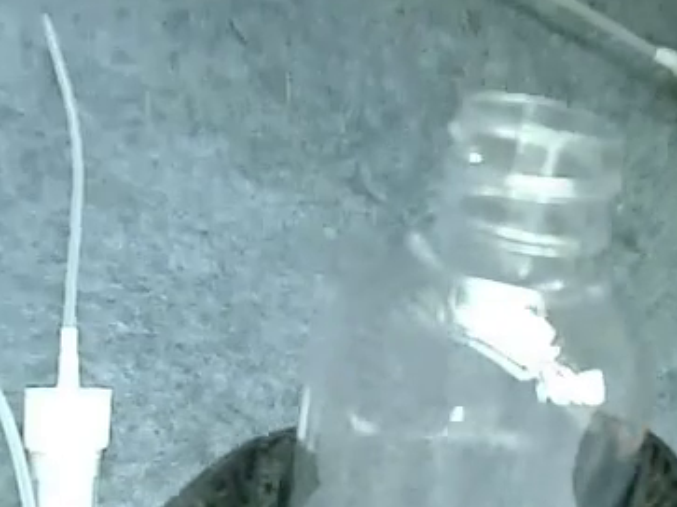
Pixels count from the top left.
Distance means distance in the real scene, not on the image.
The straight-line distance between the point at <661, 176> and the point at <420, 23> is 88 millimetres.
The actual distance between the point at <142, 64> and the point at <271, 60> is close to 38 millimetres.
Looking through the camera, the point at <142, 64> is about 265 millimetres away.
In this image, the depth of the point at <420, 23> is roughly 261 millimetres.
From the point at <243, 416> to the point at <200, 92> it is 98 millimetres.
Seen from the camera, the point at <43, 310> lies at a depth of 260 millimetres.
